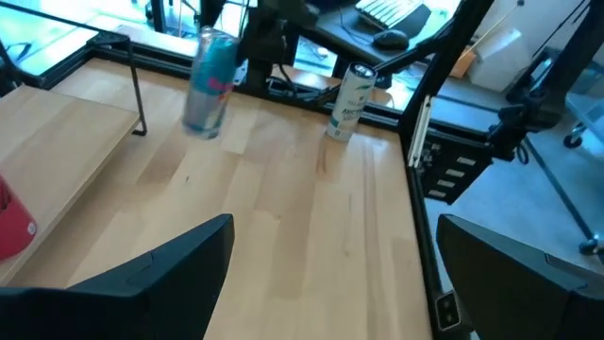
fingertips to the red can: 14.4 inches
